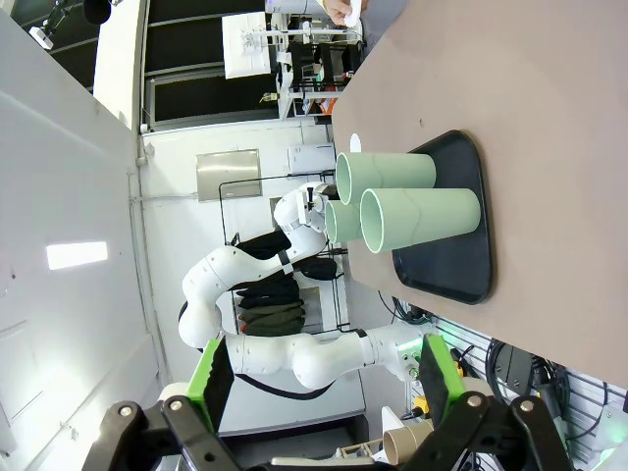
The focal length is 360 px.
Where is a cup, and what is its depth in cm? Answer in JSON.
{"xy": [399, 218], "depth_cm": 43.4}
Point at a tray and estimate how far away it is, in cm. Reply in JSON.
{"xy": [452, 267], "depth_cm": 56.9}
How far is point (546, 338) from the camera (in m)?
0.362
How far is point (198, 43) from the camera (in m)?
3.881
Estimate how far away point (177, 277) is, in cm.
403.8
